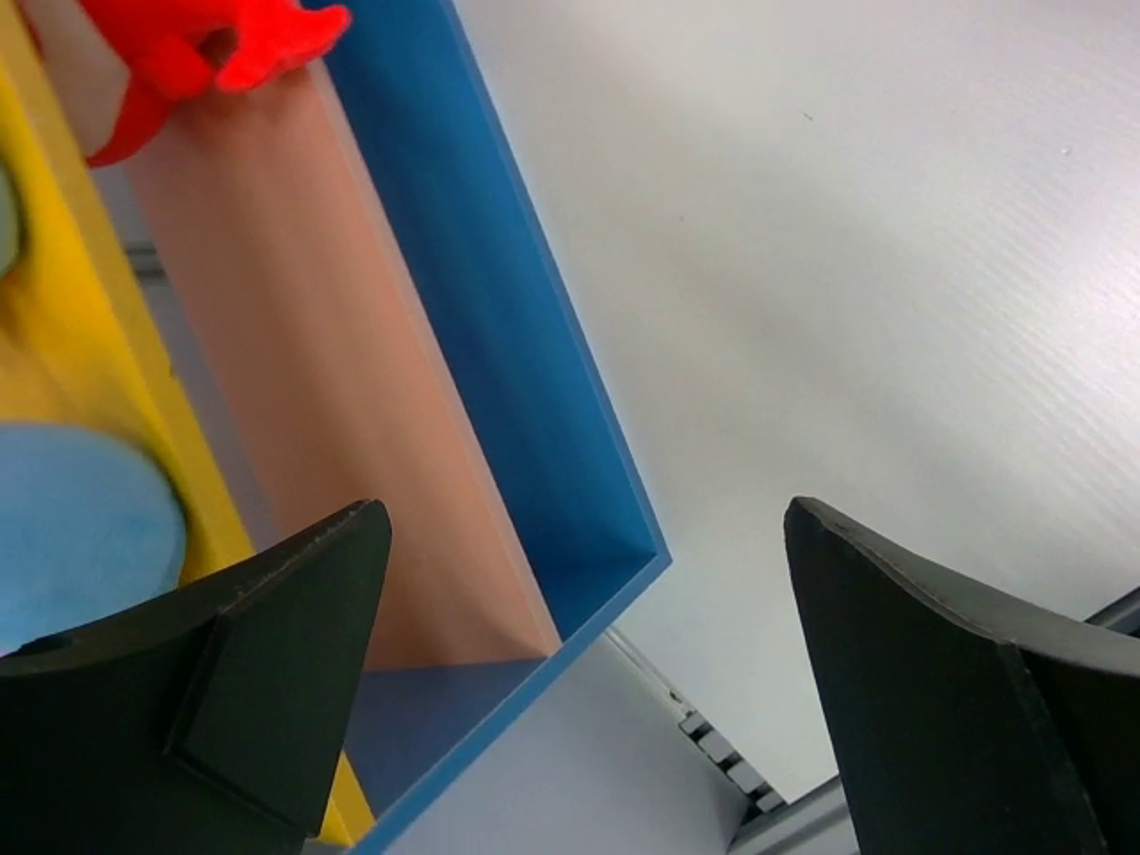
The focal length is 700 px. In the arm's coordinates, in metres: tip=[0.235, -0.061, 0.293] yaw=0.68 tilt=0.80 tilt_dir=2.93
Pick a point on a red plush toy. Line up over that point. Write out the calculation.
Red plush toy: at (125, 61)
Going straight down, the gripper lands at: (874, 343)
Offset right in the image ≈ -0.312 m
Offset up in the image ≈ 0.143 m
Image right, in the arm's axes = (cos(yaw), sin(yaw)) = (cos(0.68), sin(0.68)) = (0.778, 0.629)
Image up, in the arm's axes = (-sin(yaw), cos(yaw)) = (-0.629, 0.778)
Move = offset right * image right + offset up * image up = -0.312 * (0.778, 0.629) + 0.143 * (-0.629, 0.778) = (-0.333, -0.085) m
Goal = tip + move = (0.235, -0.061) + (-0.333, -0.085) = (-0.098, -0.146) m
Distance to move = sqrt((-0.333)^2 + (-0.085)^2) = 0.344 m
Lined up before moving (within 0.02 m)? 0.344 >= 0.02, so no
